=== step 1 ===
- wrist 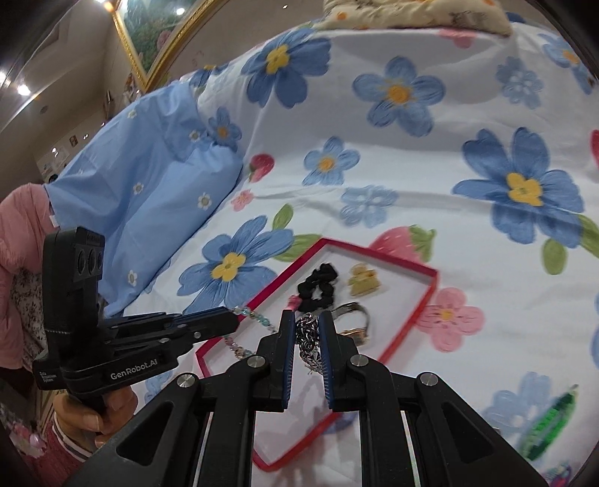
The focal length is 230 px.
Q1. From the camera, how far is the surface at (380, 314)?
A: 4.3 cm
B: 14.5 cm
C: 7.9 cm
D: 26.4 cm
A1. D

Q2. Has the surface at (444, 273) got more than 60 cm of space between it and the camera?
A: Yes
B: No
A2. B

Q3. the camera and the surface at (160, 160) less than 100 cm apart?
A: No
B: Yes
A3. B

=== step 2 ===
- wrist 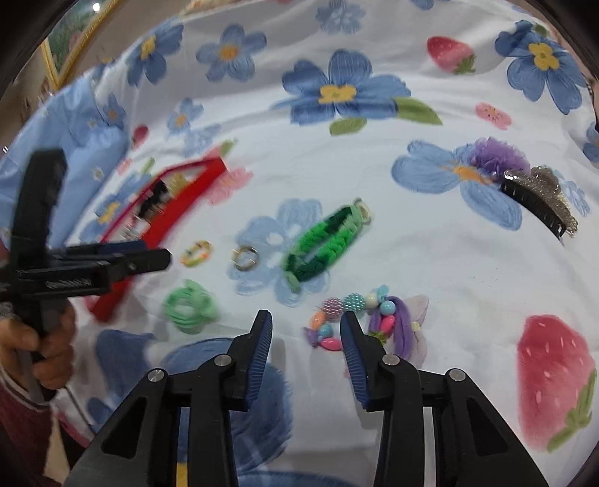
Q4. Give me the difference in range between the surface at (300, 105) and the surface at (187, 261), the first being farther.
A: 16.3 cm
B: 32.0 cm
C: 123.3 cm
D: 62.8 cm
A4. A

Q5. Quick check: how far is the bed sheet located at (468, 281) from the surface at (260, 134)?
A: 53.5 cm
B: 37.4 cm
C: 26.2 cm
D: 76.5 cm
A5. B

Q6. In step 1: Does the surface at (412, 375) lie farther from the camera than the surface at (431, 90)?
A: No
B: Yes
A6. A

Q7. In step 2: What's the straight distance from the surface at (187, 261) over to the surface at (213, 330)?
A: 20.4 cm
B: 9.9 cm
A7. B

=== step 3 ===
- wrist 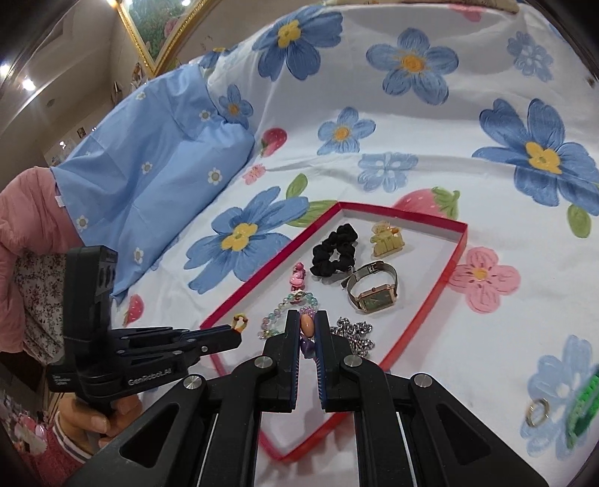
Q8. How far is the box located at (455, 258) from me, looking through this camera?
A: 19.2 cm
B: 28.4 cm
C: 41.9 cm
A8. A

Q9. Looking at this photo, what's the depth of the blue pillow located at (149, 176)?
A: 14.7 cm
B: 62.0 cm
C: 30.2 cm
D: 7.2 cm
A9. B

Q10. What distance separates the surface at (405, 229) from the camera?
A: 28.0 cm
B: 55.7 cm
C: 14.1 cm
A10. A

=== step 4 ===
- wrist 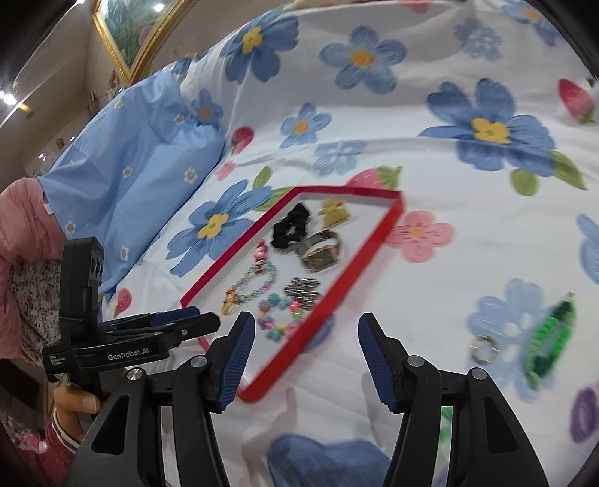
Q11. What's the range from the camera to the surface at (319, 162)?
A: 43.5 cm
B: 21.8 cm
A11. A

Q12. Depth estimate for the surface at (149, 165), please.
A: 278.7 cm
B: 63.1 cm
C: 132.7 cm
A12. B

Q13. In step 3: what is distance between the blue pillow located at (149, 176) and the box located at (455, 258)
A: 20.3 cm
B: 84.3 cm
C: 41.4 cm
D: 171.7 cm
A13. B

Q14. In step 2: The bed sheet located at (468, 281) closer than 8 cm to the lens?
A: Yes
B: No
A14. B

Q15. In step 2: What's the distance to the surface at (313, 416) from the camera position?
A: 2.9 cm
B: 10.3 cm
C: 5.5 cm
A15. B

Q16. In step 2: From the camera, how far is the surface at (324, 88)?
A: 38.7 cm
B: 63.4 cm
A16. A

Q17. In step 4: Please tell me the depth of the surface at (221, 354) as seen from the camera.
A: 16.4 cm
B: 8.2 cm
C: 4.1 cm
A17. B

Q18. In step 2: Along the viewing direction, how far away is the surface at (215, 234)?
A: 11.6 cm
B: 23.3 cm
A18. B

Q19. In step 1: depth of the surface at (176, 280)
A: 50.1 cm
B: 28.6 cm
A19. A

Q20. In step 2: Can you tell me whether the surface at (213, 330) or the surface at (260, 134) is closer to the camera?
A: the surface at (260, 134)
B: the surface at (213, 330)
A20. B

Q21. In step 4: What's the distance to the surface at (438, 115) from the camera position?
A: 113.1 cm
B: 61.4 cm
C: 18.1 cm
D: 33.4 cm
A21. D

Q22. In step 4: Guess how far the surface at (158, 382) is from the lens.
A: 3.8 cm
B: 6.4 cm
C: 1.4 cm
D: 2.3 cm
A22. B

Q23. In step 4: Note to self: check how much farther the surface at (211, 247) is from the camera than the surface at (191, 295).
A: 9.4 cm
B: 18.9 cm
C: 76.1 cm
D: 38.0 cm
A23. A

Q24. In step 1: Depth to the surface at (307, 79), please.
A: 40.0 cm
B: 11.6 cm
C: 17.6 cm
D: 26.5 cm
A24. A

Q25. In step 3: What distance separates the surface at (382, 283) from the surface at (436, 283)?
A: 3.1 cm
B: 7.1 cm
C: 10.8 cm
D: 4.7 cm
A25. B

